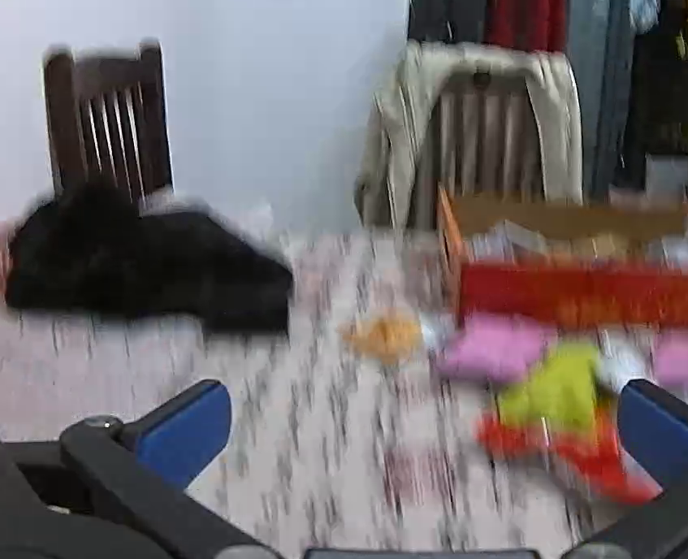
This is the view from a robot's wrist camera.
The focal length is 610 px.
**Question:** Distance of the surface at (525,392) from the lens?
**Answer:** ~35.0cm.

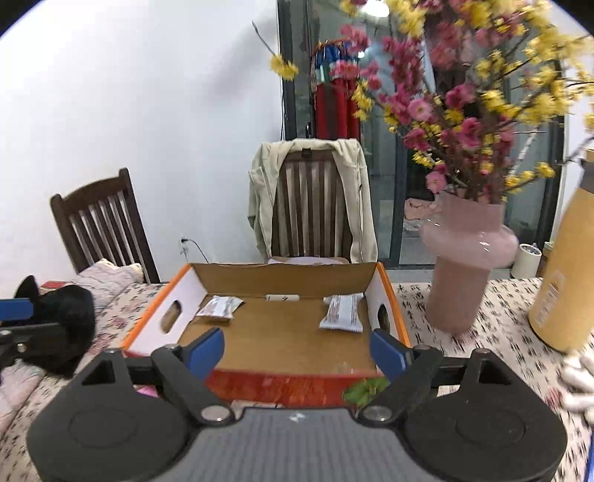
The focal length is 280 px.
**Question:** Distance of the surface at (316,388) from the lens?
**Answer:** ~24.8cm.

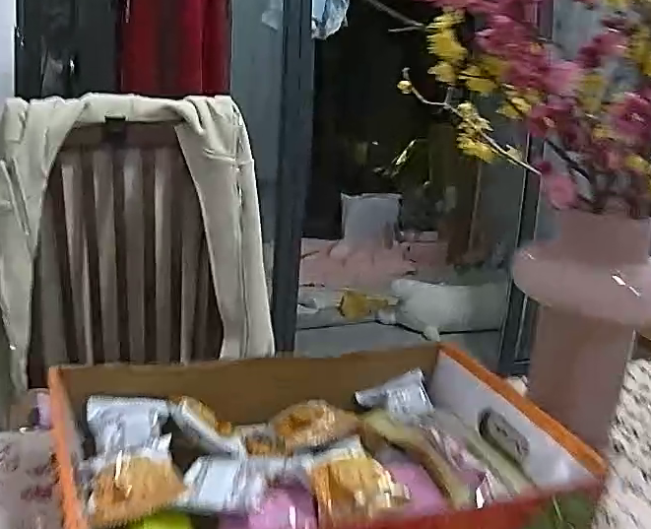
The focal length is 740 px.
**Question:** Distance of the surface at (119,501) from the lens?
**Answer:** ~41.0cm.

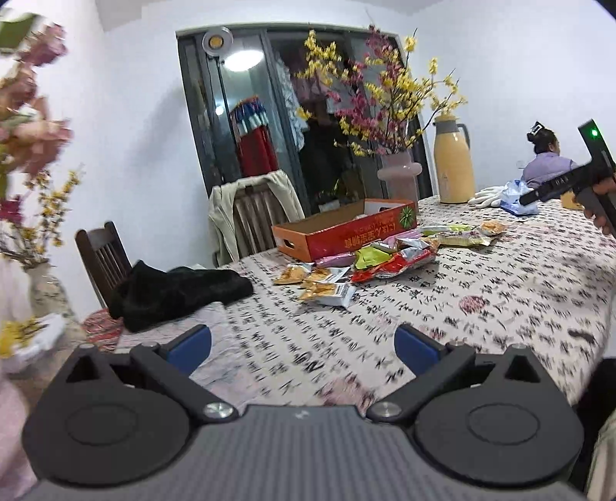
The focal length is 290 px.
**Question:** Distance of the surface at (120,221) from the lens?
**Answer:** ~163.1cm.

